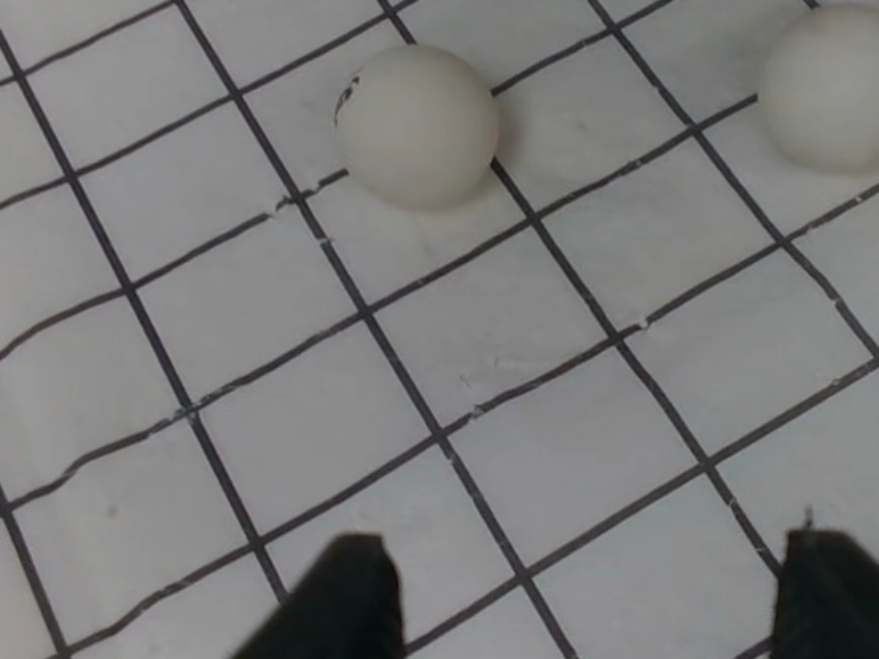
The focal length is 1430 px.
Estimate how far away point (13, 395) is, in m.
0.35
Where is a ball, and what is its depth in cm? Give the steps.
Location: (414, 113)
Opposite edges: (345, 91), (490, 163)
Apparent size = √((490 - 345)² + (163 - 91)²) = 162 px
Real size ≈ 3.9 cm
Distance from the camera = focal length × real size / apparent size = 1430 × 3.9 / 162 = 34.4 cm
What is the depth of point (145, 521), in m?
0.33
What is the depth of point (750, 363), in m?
0.34
